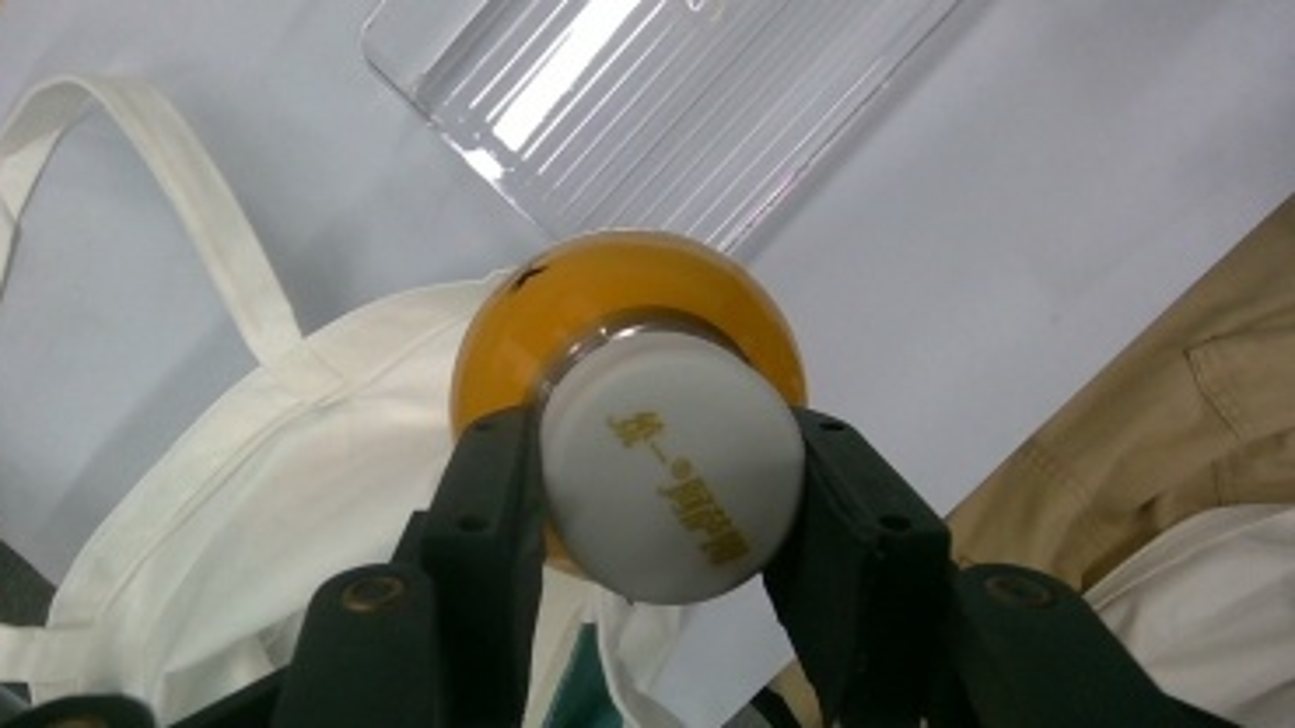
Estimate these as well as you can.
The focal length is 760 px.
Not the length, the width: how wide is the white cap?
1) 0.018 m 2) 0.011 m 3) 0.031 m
3

